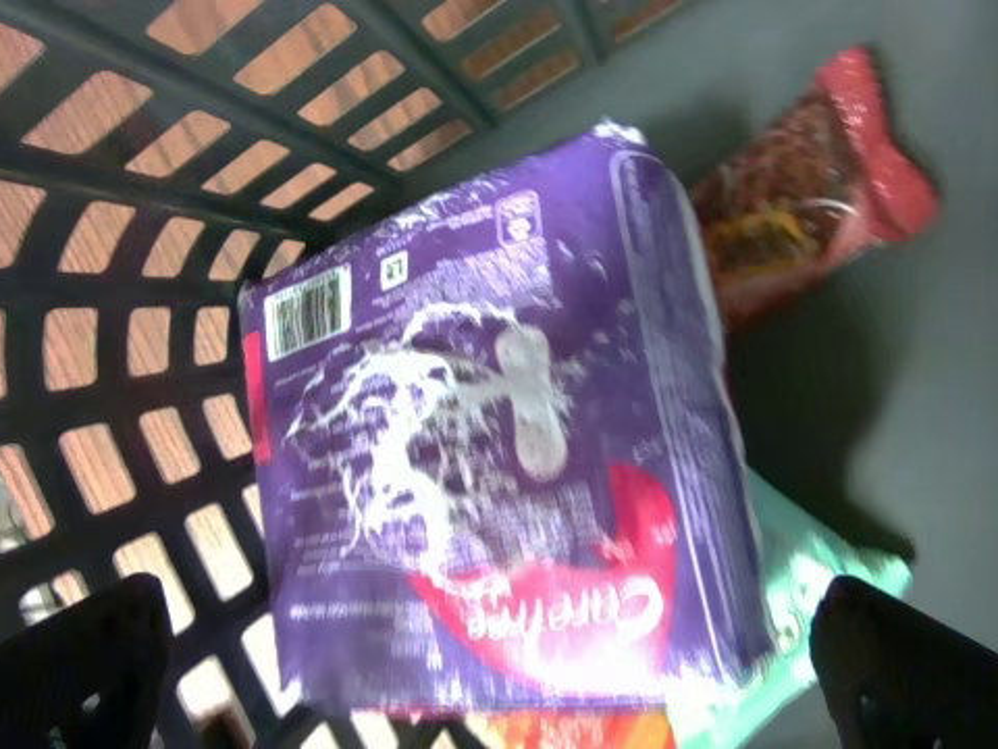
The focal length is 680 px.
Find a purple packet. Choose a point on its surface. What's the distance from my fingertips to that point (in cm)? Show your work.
Where the fingertips would meet: at (480, 615), depth ≈ 9.5 cm
Purple packet: at (512, 537), depth ≈ 14.2 cm
Forward = object depth - fingertip depth = 14.2 - 9.5 = 4.7 cm
Right of the fingertips ≈ 0.6 cm
Down from the fingertips ≈ 0.0 cm
Straight-line distance = √(forward² + right² + down²) = √(4.7² + 0.6² + 0.0²) = 4.7 cm
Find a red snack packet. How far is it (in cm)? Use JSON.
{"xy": [822, 196], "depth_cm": 18.2}
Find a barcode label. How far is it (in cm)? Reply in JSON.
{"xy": [308, 308], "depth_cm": 18.1}
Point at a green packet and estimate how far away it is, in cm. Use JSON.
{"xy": [807, 554], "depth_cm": 18.2}
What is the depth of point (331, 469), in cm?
16.7
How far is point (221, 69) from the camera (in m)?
0.136
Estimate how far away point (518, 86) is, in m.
0.192
